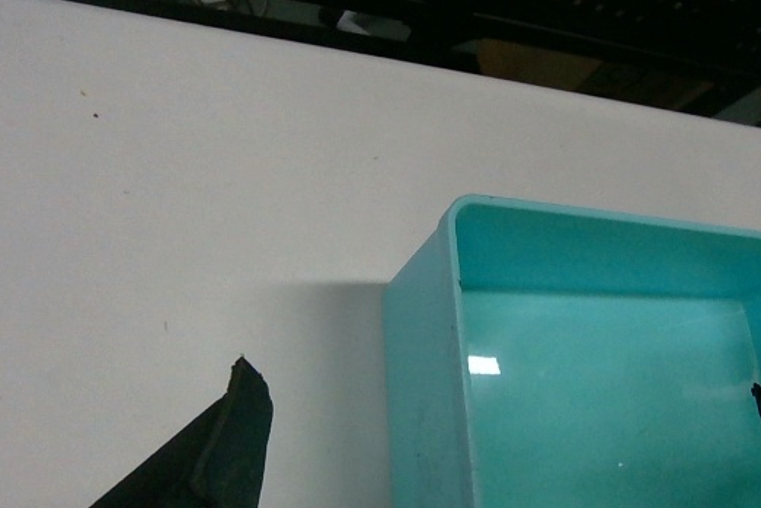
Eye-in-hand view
Question: lateral delta fingertips to the box located at [576, 351]
Answer: right by 0.058 m

Question: Along the approach axis only, how far from the fingertips to the box located at [576, 351]?
Answer: 0.208 m

